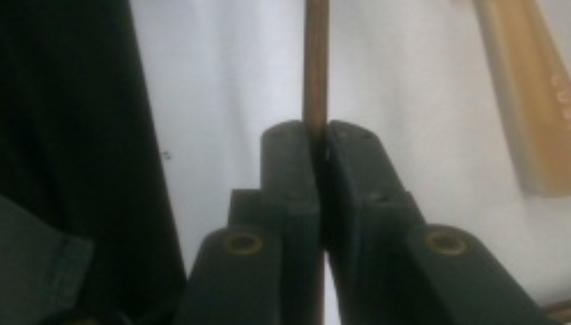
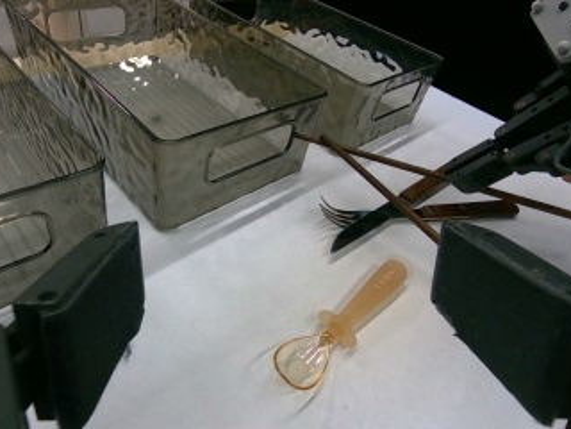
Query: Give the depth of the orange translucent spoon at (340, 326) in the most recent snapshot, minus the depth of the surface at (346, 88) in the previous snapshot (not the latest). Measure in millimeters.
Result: 68 millimetres
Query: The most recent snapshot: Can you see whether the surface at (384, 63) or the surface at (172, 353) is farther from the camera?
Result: the surface at (384, 63)
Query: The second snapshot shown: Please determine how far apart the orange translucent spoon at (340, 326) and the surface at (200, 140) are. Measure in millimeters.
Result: roughly 138 millimetres
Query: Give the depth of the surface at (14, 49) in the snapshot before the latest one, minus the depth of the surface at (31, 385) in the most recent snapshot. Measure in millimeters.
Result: 155 millimetres
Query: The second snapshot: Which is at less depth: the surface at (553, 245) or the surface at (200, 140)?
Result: the surface at (200, 140)
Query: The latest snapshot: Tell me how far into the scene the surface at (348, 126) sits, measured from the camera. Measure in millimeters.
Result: roughly 364 millimetres
